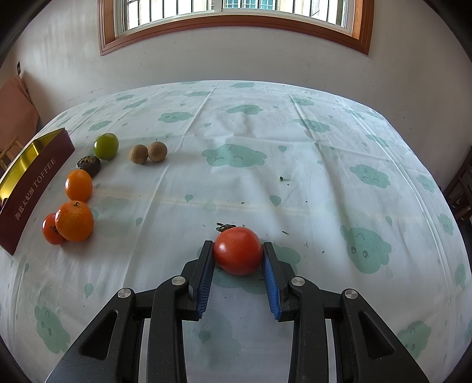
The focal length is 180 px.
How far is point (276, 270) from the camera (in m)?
0.085
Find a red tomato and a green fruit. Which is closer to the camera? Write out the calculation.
Red tomato: pixel (238, 247), depth ~ 10.0 cm
Green fruit: pixel (107, 144), depth ~ 17.8 cm
Comparison: 10.0 < 17.8
Closer: red tomato
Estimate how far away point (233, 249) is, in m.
0.100
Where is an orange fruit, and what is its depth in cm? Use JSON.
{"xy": [82, 192], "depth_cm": 13.7}
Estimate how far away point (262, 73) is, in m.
0.706
